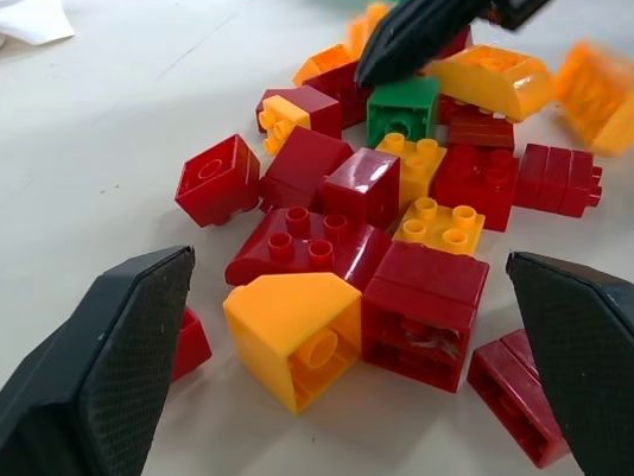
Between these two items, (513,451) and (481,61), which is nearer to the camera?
(513,451)

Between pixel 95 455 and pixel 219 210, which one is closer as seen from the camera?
pixel 95 455

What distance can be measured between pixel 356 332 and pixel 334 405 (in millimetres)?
24

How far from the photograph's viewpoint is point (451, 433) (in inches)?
5.31

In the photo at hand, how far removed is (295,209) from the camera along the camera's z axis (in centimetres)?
18.0

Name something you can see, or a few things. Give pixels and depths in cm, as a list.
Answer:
- green block [403, 109]: 22.7 cm
- orange brick [609, 90]: 22.0 cm

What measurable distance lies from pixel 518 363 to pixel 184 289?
9.6cm

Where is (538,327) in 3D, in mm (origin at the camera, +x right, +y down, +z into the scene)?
(44, 18, 92)

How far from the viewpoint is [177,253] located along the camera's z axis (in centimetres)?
9.7

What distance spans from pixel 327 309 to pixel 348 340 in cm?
1.7

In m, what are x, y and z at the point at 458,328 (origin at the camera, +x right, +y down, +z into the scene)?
(0.038, 0.024, 0.126)

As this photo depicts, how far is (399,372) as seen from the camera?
149 mm

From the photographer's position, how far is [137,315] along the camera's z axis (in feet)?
0.24

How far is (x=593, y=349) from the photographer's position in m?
0.07

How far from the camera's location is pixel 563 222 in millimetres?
201

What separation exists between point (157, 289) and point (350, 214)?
107 millimetres

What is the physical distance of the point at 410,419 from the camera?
0.14 meters

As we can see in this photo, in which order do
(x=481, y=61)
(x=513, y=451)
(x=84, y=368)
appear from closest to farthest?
(x=84, y=368) → (x=513, y=451) → (x=481, y=61)
